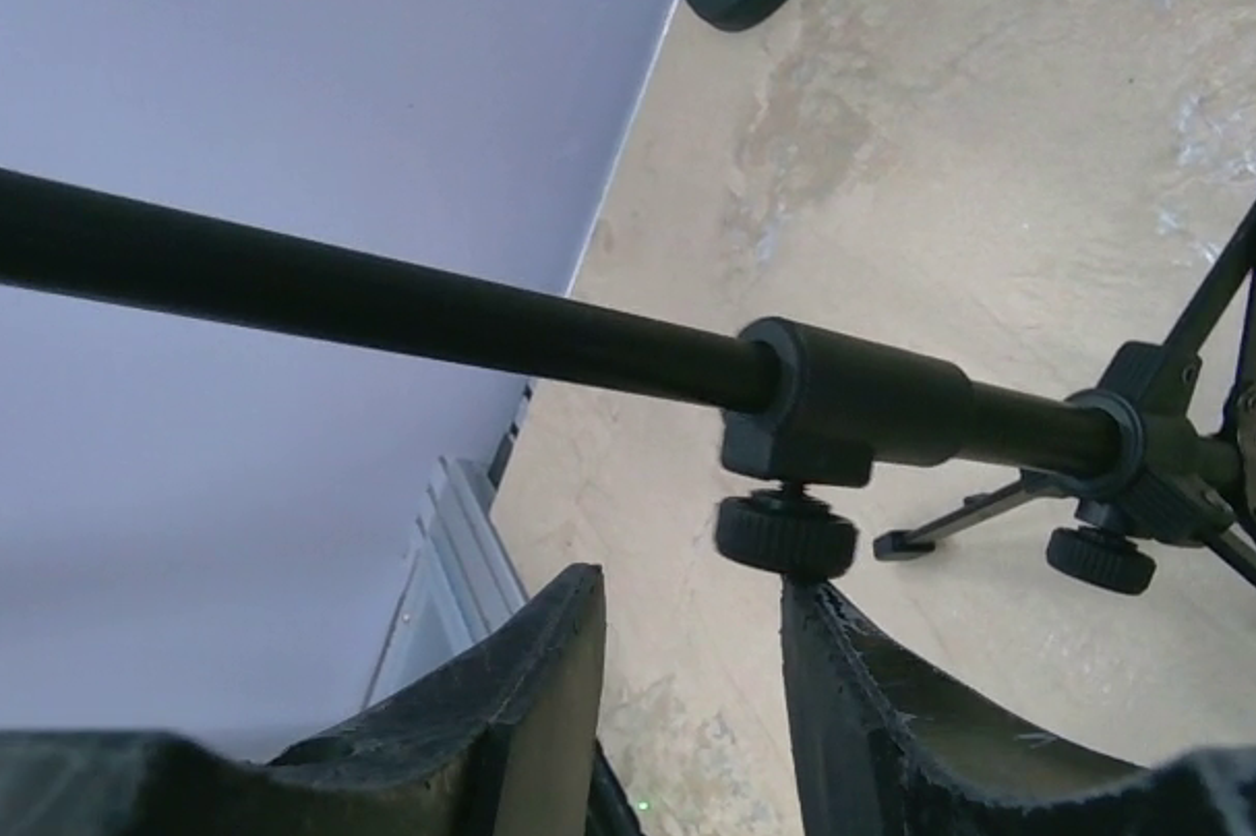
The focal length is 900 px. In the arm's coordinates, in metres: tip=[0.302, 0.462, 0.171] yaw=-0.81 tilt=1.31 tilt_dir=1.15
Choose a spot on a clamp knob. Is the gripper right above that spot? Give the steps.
Clamp knob: pixel (783, 530)
Spot straight below the gripper: (1163, 674)
Offset right in the picture ≈ 0.025 m (measured in the arm's xy plane; from this camera angle, the point appears left of the landing spot)
Offset up in the picture ≈ 0.012 m
Picture right, in the arm's axes = (cos(yaw), sin(yaw)) = (cos(-0.81), sin(-0.81)) = (0.689, -0.724)
Picture up, in the arm's axes = (-sin(yaw), cos(yaw)) = (0.724, 0.689)
Move = offset right × picture right + offset up × picture up = 0.025 × (0.689, -0.724) + 0.012 × (0.724, 0.689) = (0.026, -0.010) m
New position = tip + move = (0.302, 0.462) + (0.026, -0.010) = (0.328, 0.452) m
Length of the move = √(0.026² + (-0.010)²) = 0.028 m
Lined up (within 0.02 m)? 0.028 ≥ 0.02, so no
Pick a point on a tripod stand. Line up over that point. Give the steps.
Tripod stand: pixel (880, 404)
Spot straight below the gripper: (1163, 674)
Offset right in the picture ≈ 0.036 m (measured in the arm's xy plane; from this camera angle, the point appears left of the landing spot)
Offset up in the picture ≈ 0.031 m
Picture right, in the arm's axes = (cos(yaw), sin(yaw)) = (cos(-0.81), sin(-0.81)) = (0.689, -0.724)
Picture up, in the arm's axes = (-sin(yaw), cos(yaw)) = (0.724, 0.689)
Move = offset right × picture right + offset up × picture up = 0.036 × (0.689, -0.724) + 0.031 × (0.724, 0.689) = (0.047, -0.005) m
New position = tip + move = (0.302, 0.462) + (0.047, -0.005) = (0.349, 0.457) m
Length of the move = √(0.047² + (-0.005)²) = 0.047 m
Lined up already (within 0.02 m)? 0.047 ≥ 0.02, so no
